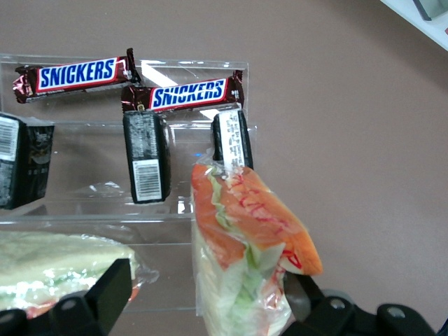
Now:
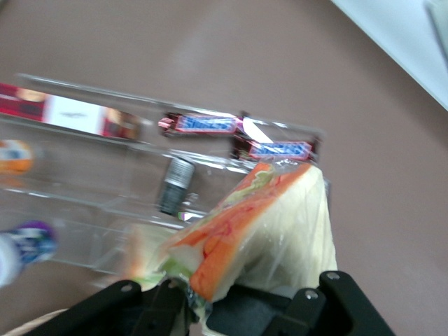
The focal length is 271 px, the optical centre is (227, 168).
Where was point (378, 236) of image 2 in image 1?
[342, 189]
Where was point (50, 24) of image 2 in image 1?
out of view
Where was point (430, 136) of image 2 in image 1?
[384, 51]
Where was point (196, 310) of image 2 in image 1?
on the gripper
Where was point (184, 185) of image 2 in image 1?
[14, 158]
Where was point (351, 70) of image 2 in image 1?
out of view
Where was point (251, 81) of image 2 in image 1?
[140, 13]
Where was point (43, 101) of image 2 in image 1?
out of view
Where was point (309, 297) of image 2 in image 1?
on the gripper
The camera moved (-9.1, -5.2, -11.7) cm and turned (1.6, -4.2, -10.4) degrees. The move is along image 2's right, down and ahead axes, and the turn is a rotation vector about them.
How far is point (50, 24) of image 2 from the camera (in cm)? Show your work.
Same point in image 1: out of view, so can't triangulate
Depth by eye ≈ 46.8 cm
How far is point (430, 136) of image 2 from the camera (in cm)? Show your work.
Same point in image 1: (384, 51)
Lens distortion: small
Corrected for the turn = (384, 51) rotated by (-1.6, 4.2, 10.4) degrees = (429, 87)
Parallax in y = 87 - 136 = -49 px
Pixels from centre = 87 - 168 = -81 px
Depth = (focal length * move down - pixels from centre * move ahead) / parallax = (271 * (-5.2) - (-81) * (-11.7)) / (-49) = (-1409.2 - 947.7) / (-49) = -2356.9 / (-49) = 48.1 cm
